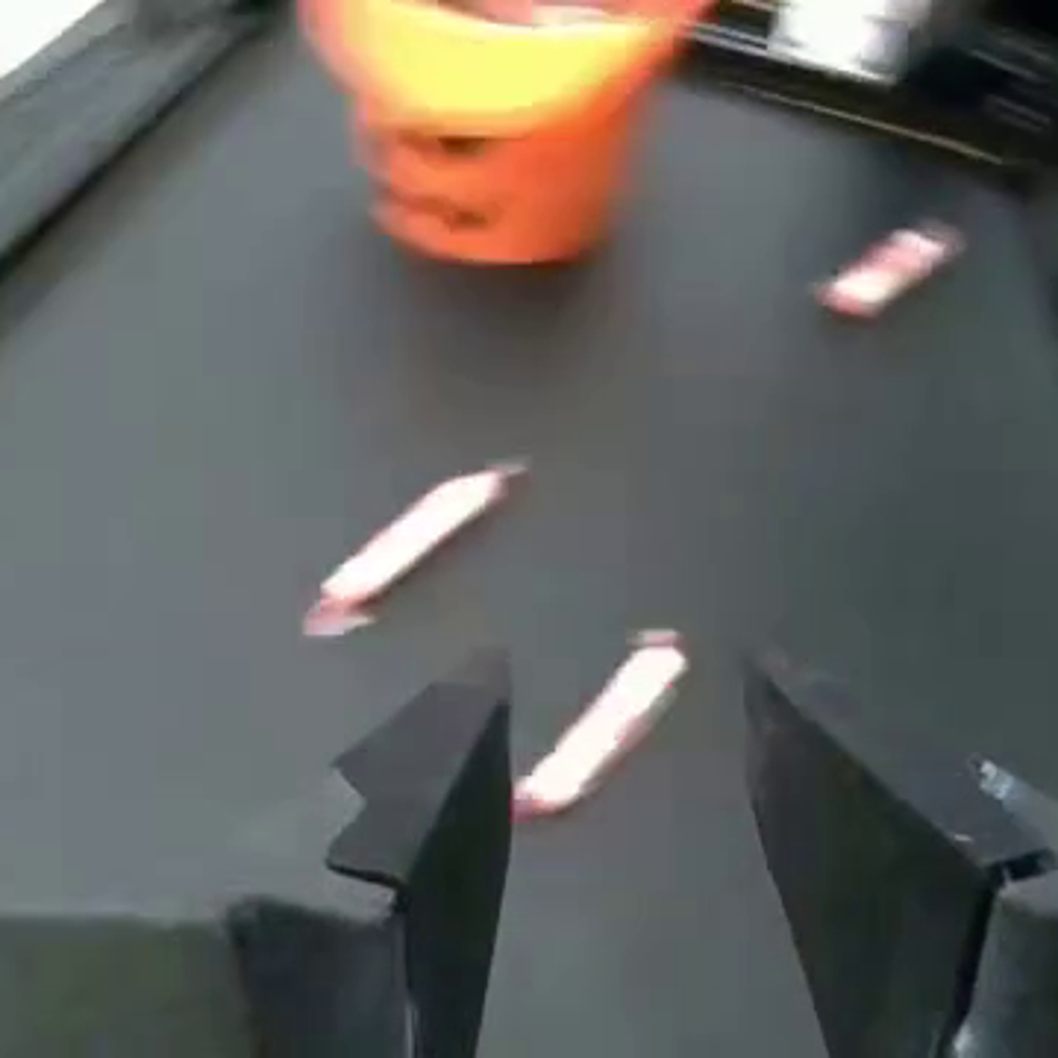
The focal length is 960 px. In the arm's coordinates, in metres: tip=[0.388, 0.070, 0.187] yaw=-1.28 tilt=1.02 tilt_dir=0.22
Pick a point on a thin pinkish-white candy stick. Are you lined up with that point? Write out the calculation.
Thin pinkish-white candy stick: pixel (462, 498)
Spot straight below the gripper: (502, 1035)
Error right in the picture ≈ -0.021 m
Error up in the picture ≈ 0.171 m
Picture right, in the arm's axes = (cos(yaw), sin(yaw)) = (cos(-1.28), sin(-1.28)) = (0.287, -0.958)
Picture up, in the arm's axes = (-sin(yaw), cos(yaw)) = (0.958, 0.287)
Move = error right * picture right + error up * picture up = -0.021 * (0.287, -0.958) + 0.171 * (0.958, 0.287) = (0.158, 0.069) m
Target = tip + move = (0.388, 0.070) + (0.158, 0.069) = (0.546, 0.139) m
Length of the move = sqrt(0.158^2 + 0.069^2) = 0.172 m
Lined up (within 0.02 m)? 0.172 >= 0.02, so no
